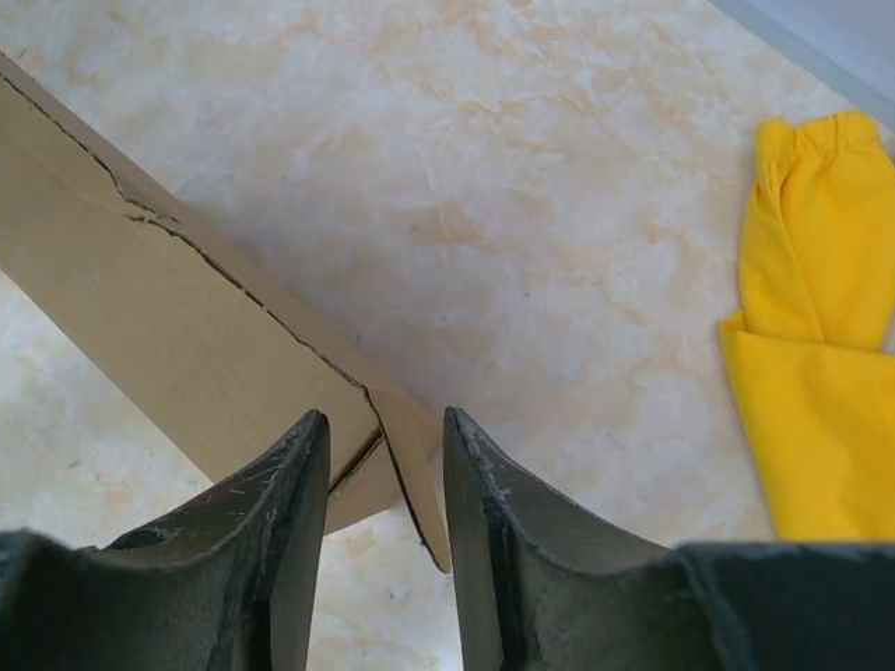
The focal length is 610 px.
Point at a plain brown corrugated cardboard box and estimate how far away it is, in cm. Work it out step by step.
Position in the image: (217, 352)
Opposite edges: (80, 345), (194, 211)
Size in the image = sqrt((194 - 80)^2 + (345 - 211)^2) = 176 px
Physical size: about 6.3 cm
Distance from the camera = focal length * physical size / size in the image = 610 * 6.3 / 176 = 21.8 cm
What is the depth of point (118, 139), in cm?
45.0
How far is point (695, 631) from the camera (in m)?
0.033
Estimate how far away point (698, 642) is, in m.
0.033
